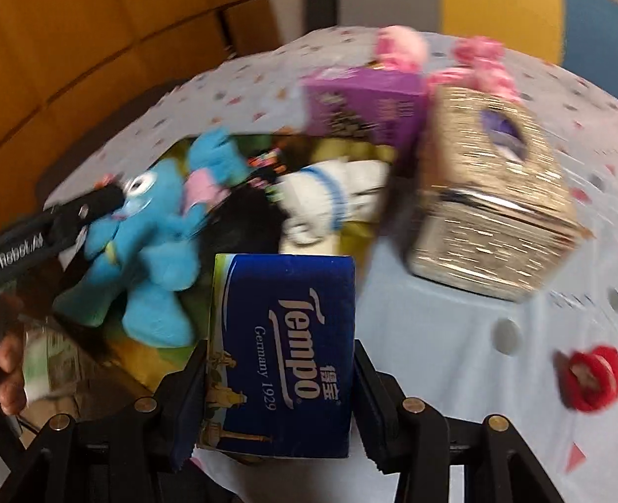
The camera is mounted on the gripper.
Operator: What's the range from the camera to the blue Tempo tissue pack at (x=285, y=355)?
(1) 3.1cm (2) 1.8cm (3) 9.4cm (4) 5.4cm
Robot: 3
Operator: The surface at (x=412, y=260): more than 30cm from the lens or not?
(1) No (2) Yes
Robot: 1
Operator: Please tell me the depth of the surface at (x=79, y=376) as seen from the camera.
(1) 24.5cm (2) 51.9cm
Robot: 2
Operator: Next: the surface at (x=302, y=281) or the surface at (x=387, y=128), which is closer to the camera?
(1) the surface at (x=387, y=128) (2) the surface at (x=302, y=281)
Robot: 2
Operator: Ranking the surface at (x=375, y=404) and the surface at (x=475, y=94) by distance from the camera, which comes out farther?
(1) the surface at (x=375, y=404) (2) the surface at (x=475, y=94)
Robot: 2
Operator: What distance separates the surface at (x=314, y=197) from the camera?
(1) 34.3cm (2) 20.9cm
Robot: 2
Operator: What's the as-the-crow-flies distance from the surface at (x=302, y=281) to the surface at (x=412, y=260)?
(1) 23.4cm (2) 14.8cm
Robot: 2
